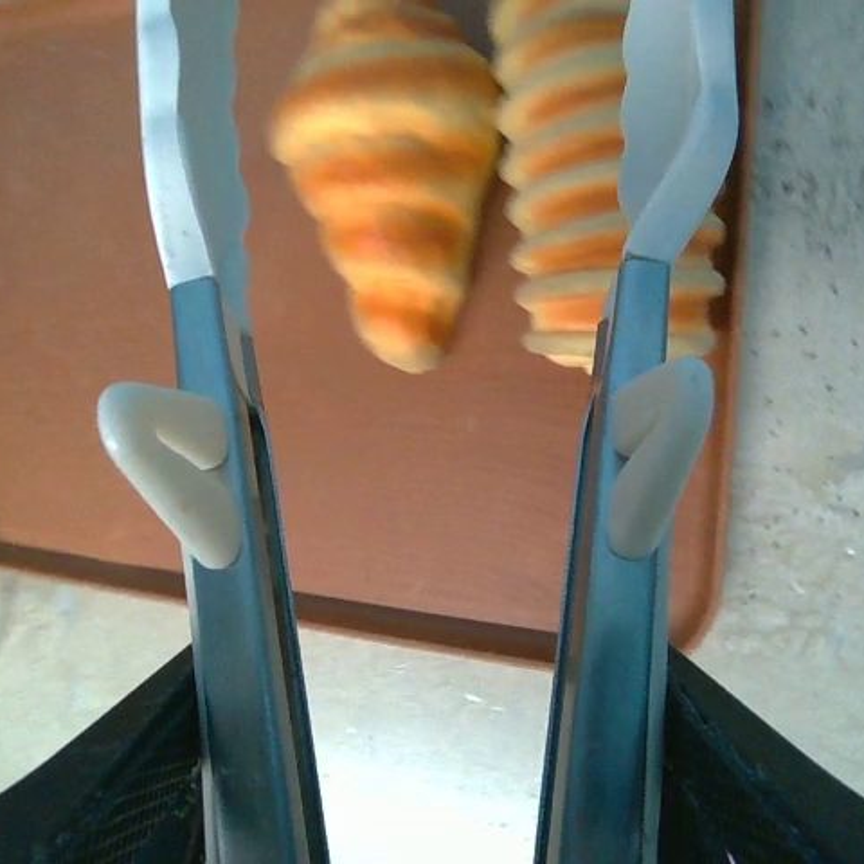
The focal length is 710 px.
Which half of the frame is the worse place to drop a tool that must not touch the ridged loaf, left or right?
Right
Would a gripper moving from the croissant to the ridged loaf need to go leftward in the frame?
No
